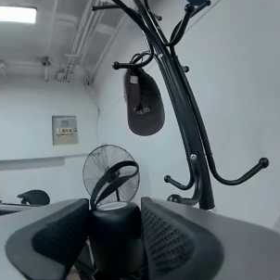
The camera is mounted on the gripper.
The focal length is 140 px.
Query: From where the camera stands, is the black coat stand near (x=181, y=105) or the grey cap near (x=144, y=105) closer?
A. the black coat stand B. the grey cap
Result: A.
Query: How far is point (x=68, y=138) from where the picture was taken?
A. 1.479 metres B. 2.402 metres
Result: B.
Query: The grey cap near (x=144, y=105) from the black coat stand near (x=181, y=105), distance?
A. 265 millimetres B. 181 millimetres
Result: A.
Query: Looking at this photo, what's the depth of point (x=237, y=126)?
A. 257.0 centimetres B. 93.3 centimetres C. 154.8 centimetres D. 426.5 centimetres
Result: B.
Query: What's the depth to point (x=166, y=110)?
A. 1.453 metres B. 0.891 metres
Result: A.
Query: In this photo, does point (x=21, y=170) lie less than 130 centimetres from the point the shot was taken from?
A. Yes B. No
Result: B.
